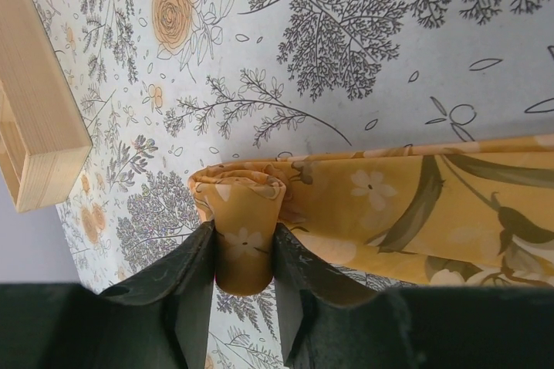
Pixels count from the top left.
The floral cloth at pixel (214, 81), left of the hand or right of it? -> left
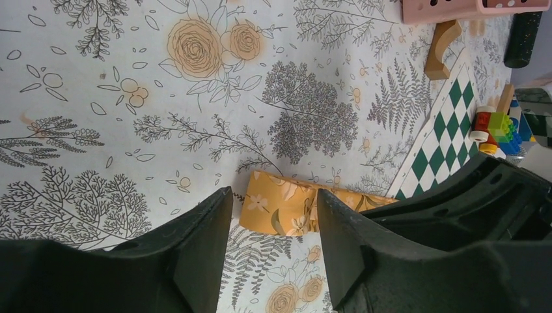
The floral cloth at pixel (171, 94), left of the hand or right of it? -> left
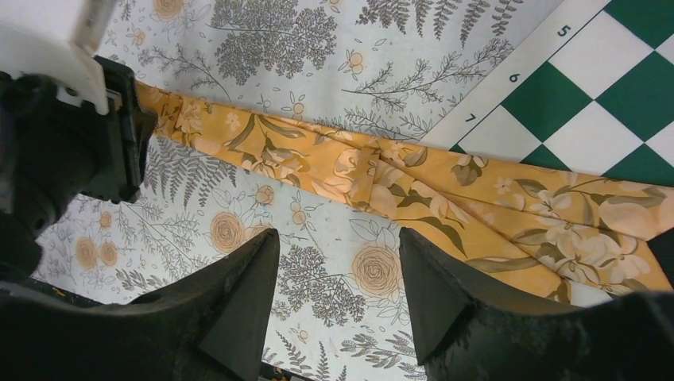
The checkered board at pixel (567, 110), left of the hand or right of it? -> right
